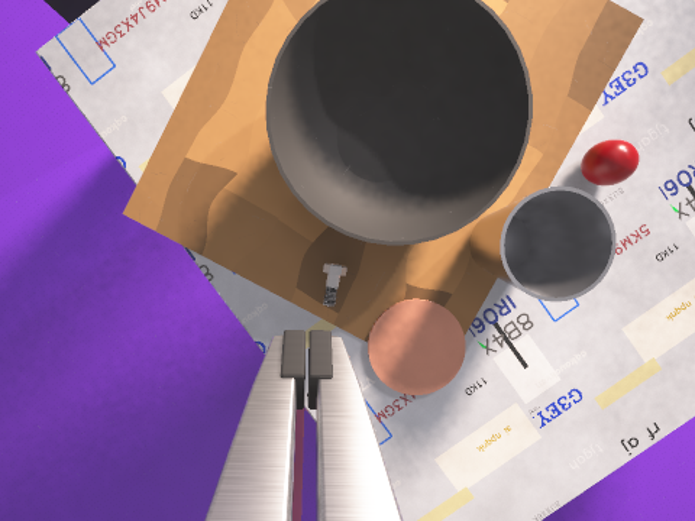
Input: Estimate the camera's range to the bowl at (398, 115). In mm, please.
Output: The bowl at (398, 115) sits about 340 millimetres away.
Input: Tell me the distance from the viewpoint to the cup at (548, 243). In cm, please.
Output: It's about 34.3 centimetres away.
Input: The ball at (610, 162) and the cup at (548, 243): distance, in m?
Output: About 0.081 metres, straight-line.
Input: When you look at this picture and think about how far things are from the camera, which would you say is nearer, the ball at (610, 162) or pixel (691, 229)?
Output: The ball at (610, 162) is nearer the lens.
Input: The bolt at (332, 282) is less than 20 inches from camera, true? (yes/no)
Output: yes
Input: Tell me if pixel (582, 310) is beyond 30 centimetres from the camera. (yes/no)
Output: yes
